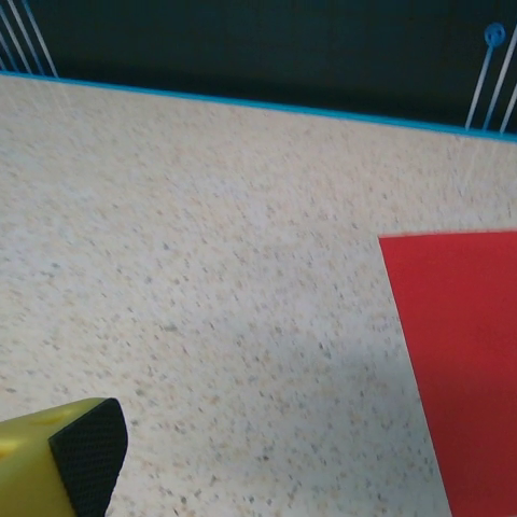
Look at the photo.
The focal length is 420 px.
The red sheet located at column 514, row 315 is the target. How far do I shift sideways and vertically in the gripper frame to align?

It's 0.129 m to the right and 0.085 m down.

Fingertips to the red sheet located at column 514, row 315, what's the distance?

I'd put it at 0.231 m.

